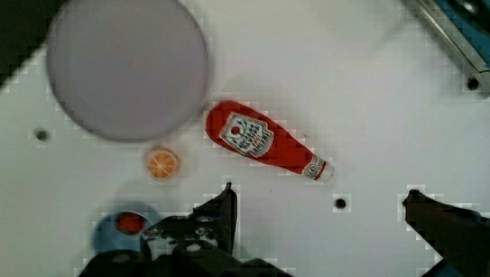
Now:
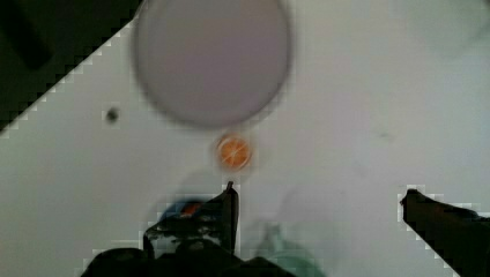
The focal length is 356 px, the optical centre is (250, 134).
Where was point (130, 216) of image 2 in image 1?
hidden
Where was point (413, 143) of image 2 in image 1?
out of view
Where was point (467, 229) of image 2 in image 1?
on the gripper
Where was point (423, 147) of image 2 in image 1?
out of view
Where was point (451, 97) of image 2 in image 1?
out of view
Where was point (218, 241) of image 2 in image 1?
on the gripper
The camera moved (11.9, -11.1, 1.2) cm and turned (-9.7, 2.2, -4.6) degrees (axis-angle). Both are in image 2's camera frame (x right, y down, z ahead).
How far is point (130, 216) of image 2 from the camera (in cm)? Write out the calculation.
Same point in image 1: hidden, so can't triangulate
Depth by eye ≈ 55.4 cm
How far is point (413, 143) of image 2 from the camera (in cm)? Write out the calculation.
Same point in image 1: out of view, so can't triangulate
Depth by eye ≈ 55.5 cm
